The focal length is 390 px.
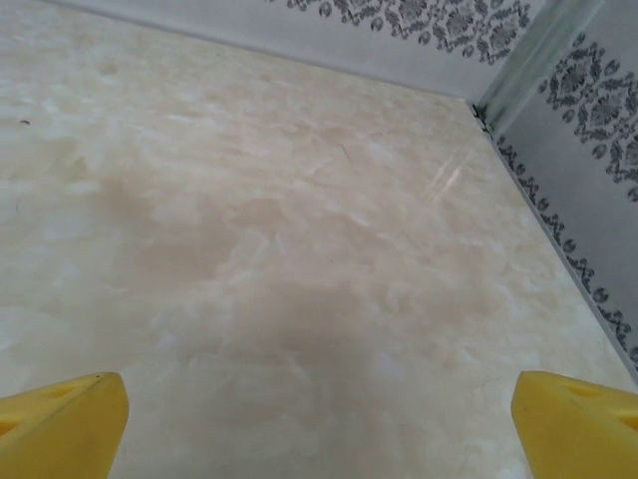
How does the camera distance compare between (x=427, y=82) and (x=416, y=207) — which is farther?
(x=427, y=82)

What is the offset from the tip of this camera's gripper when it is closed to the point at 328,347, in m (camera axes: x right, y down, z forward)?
(0.004, 0.021, 0.118)

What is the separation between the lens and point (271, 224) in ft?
0.836

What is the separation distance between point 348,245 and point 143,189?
0.135 meters

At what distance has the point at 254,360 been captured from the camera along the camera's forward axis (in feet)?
0.640

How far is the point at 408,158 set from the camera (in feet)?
1.161

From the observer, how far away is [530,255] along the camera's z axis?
31.8cm

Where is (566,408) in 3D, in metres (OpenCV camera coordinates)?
(0.048, 0.032, 0.075)

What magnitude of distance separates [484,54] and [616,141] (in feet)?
0.607

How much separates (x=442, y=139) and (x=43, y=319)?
359mm

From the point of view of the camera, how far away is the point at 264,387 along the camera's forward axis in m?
0.188

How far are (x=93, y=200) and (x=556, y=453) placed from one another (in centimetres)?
24.1

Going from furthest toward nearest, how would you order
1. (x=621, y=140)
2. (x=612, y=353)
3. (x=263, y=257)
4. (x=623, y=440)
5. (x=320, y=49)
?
(x=320, y=49), (x=621, y=140), (x=612, y=353), (x=263, y=257), (x=623, y=440)

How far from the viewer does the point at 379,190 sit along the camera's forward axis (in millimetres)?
311

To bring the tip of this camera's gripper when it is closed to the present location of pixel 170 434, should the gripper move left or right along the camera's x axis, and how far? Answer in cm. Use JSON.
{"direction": "left", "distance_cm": 6.3}

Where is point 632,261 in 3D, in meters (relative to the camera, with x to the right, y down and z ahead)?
(0.274, 0.016, 0.339)

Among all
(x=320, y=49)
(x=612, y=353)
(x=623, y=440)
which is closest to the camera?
(x=623, y=440)

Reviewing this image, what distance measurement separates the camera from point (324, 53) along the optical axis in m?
0.431

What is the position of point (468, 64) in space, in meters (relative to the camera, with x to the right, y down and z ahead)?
(0.180, -0.217, 0.472)

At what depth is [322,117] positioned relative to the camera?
0.352 metres

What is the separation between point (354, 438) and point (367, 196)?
0.574ft

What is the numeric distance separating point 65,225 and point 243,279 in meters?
0.100

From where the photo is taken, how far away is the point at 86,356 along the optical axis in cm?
17.3

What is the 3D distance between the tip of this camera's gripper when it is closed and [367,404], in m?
0.117

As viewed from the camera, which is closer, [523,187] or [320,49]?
[320,49]

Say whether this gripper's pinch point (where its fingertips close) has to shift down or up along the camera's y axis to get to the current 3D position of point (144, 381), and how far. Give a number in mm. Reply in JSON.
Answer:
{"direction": "down", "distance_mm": 26}
